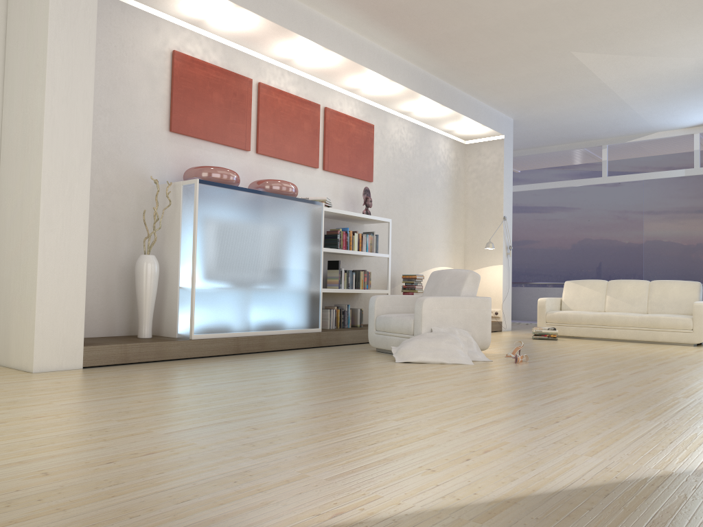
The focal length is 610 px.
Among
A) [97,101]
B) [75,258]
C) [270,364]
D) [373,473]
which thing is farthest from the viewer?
[97,101]

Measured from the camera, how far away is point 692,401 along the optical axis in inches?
142

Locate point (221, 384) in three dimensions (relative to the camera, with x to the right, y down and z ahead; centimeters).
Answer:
(-83, 77, 386)

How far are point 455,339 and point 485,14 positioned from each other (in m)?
3.52

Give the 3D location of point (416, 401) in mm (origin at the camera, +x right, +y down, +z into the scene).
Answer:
(363, 774, 3404)

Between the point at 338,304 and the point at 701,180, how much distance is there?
23.6ft

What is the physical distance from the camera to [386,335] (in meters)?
6.00

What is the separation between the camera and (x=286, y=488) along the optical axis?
188 centimetres

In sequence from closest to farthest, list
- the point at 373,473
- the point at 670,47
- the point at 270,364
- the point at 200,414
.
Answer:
1. the point at 373,473
2. the point at 200,414
3. the point at 270,364
4. the point at 670,47

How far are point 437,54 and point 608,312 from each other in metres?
4.24

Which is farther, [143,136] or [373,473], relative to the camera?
[143,136]

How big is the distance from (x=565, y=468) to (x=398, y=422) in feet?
2.90

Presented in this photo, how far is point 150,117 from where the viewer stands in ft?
18.8

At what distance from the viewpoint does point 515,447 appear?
95.8 inches

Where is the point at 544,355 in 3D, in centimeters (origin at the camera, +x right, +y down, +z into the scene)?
(196, 93, 619)

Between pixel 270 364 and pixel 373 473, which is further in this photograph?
pixel 270 364

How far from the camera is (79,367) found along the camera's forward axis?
4.43 metres

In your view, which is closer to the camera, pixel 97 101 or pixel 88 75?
pixel 88 75

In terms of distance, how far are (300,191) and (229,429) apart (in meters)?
4.90

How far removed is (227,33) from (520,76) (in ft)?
13.5

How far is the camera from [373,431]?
2665mm

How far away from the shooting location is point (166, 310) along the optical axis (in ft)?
18.0

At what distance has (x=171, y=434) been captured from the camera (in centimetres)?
253
